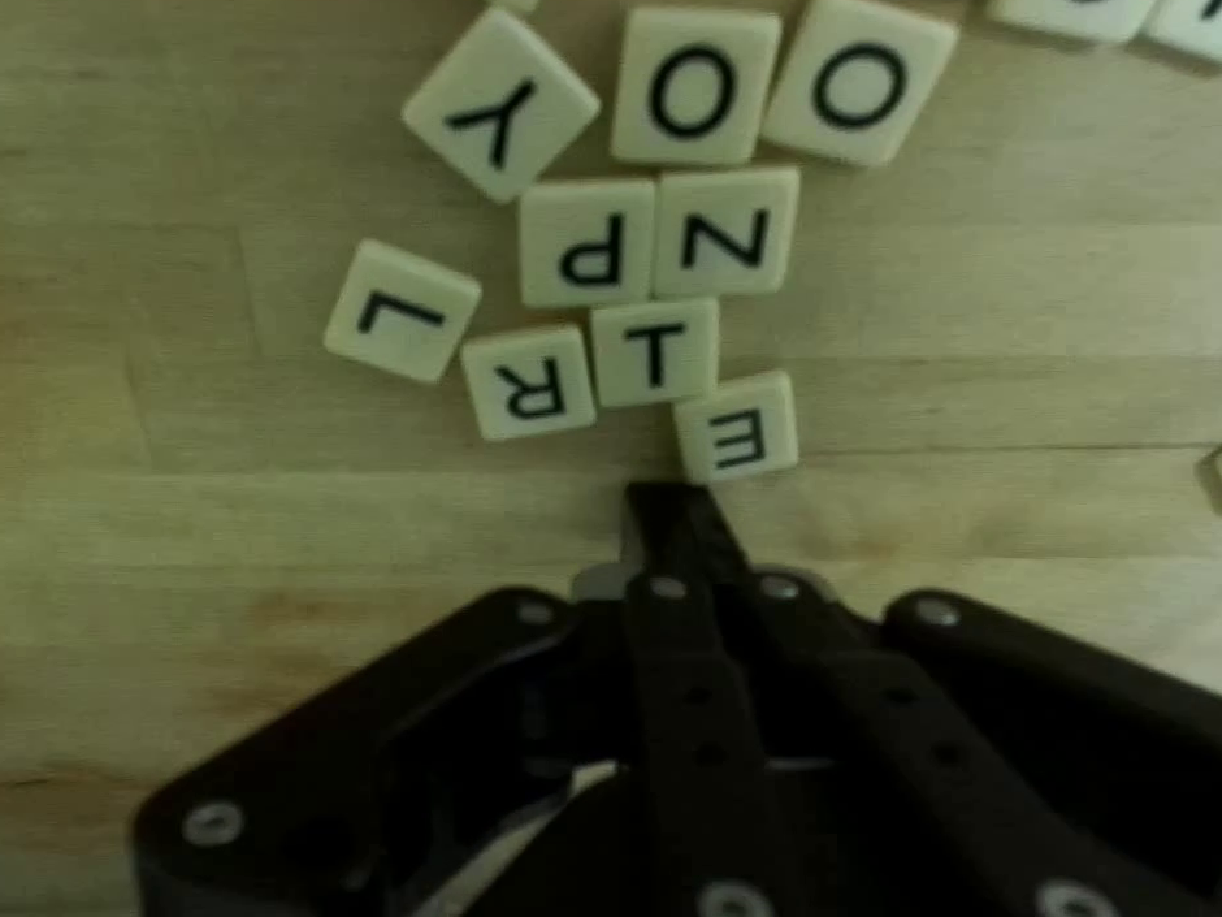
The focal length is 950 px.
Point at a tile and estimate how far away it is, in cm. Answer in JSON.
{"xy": [874, 50], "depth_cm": 11.7}
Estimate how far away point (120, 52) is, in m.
0.119
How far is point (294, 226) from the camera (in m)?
0.135
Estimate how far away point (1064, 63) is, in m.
0.122
